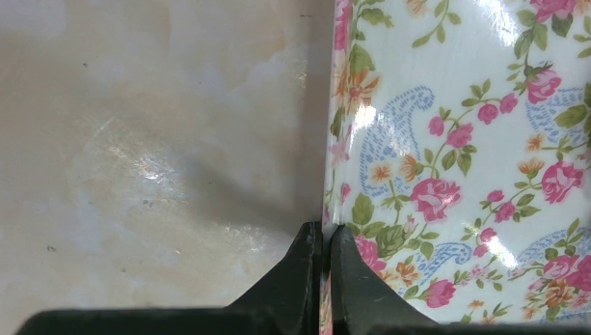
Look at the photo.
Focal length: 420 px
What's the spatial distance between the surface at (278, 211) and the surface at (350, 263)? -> 4.6 centimeters
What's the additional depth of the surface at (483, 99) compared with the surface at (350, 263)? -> 3.2 centimeters
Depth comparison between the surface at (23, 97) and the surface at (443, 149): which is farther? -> The surface at (443, 149)
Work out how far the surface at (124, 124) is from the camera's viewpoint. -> 12.2 centimeters
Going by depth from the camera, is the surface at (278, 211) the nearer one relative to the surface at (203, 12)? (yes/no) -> No
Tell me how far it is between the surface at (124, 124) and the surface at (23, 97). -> 2.5 centimeters
